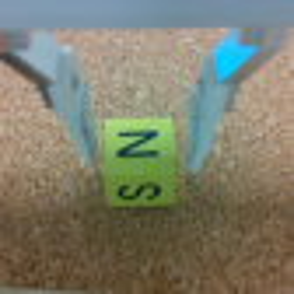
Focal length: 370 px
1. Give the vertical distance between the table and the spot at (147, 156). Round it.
Measured up from the table, the spot at (147, 156) is at 3 cm.
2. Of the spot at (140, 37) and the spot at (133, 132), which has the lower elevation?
Of the spot at (140, 37) and the spot at (133, 132), the spot at (140, 37) is lower.
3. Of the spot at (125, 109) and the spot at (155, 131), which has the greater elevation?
The one that's higher is the spot at (155, 131).
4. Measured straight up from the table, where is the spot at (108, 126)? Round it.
The spot at (108, 126) is 3 cm above the table.
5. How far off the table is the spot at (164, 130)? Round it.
Measured up from the table, the spot at (164, 130) is at 3 cm.
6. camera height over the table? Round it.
The lens's height over the table is 18 cm.
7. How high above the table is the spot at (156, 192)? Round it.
The spot at (156, 192) is 2 cm above the table.
